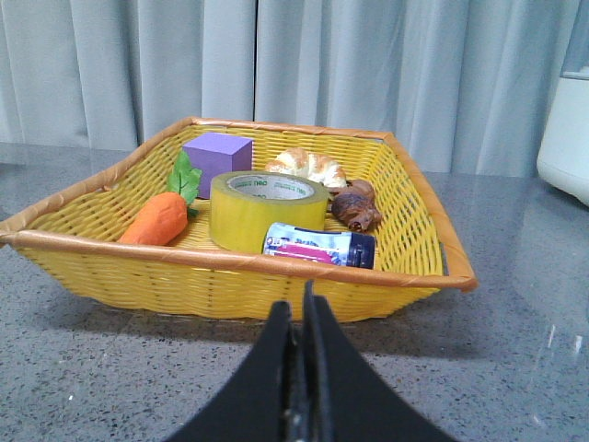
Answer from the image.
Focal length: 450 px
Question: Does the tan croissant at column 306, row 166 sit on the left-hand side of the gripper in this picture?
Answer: nope

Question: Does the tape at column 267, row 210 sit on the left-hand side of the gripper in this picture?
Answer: yep

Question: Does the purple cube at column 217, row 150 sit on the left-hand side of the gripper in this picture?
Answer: yep

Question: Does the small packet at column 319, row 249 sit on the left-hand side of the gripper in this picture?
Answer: nope

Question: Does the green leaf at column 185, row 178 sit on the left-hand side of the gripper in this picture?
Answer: yep

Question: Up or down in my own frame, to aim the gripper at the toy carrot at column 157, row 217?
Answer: down

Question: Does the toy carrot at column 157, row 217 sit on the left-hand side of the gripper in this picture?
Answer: yep

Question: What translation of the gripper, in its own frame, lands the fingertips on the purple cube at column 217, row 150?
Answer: left 86 mm, down 41 mm, forward 383 mm

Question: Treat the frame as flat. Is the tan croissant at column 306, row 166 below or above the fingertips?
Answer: above

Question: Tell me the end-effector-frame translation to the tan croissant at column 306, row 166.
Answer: right 10 mm, down 63 mm, forward 402 mm

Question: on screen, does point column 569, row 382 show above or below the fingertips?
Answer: below

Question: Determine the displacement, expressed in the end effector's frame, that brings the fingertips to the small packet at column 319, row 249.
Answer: right 15 mm, down 65 mm, forward 188 mm

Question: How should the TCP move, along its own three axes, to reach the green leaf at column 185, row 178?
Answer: left 114 mm, down 61 mm, forward 345 mm

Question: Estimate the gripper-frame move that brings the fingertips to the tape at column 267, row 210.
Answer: left 25 mm, down 61 mm, forward 254 mm

